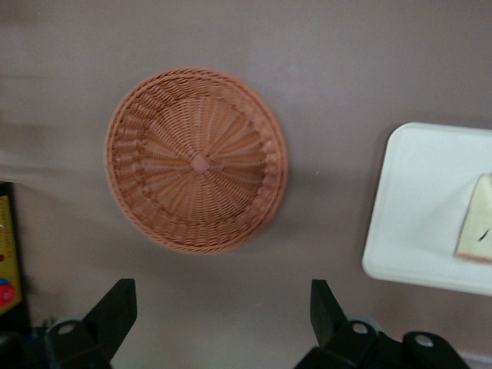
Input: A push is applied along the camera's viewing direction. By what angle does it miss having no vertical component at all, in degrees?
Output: 75 deg
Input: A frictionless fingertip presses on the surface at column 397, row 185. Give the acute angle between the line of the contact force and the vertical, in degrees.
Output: 0 deg
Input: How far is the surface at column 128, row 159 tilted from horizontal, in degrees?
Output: 57 deg
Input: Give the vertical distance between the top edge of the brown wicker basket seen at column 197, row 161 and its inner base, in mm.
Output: 45 mm
